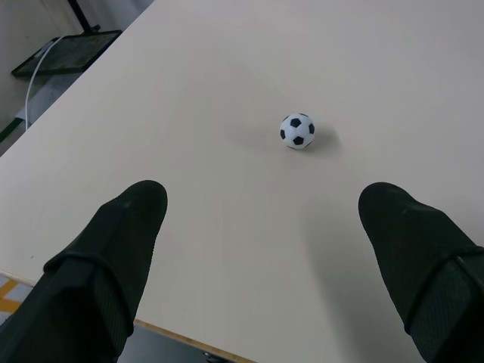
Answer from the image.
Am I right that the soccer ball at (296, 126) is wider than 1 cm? Yes
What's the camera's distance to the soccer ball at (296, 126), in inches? Close to 7.6 in.
